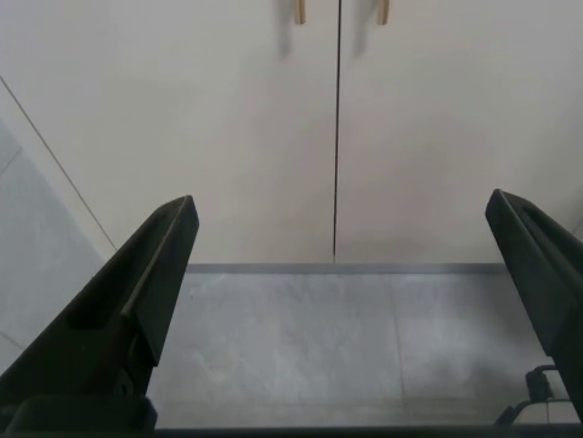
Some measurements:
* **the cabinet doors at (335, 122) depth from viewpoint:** 47.7 centimetres
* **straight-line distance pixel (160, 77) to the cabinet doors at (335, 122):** 20.3 centimetres
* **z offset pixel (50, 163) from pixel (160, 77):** 9.7 centimetres
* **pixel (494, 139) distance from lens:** 48.9 centimetres
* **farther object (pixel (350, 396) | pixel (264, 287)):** pixel (264, 287)
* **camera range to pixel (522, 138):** 48.6 centimetres
